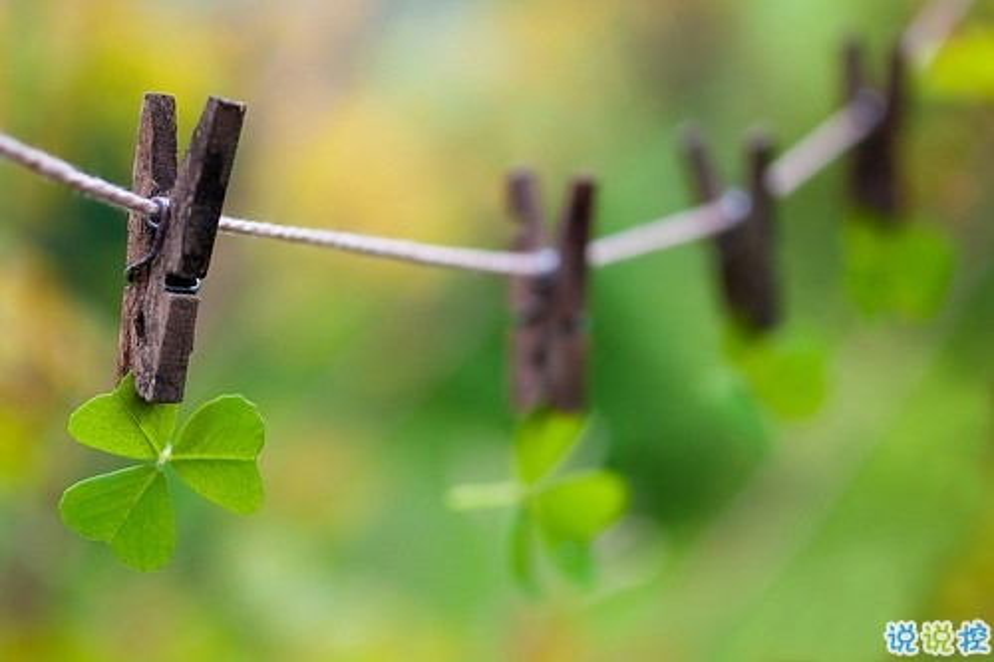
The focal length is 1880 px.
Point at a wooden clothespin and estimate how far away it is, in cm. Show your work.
Position in the image: (173, 241)
Edges: (146, 400), (213, 98)
Size in the image = sqrt((213 - 146)^2 + (400 - 98)^2) = 309 px
Real size: about 3.3 cm
Depth = focal length * real size / size in the image = 1880 * 3.3 / 309 = 20.1 cm
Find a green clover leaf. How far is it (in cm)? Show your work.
Position in the image: (146, 484)
Edges: (60, 513), (263, 424)
Size in the image = sqrt((263 - 60)^2 + (513 - 424)^2) = 222 px
Real size: about 2.5 cm
Depth = focal length * real size / size in the image = 1880 * 2.5 / 222 = 21.2 cm
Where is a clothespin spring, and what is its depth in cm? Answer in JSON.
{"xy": [158, 235], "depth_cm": 20.2}
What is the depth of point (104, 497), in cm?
20.6
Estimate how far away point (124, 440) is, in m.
0.206
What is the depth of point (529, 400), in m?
0.270
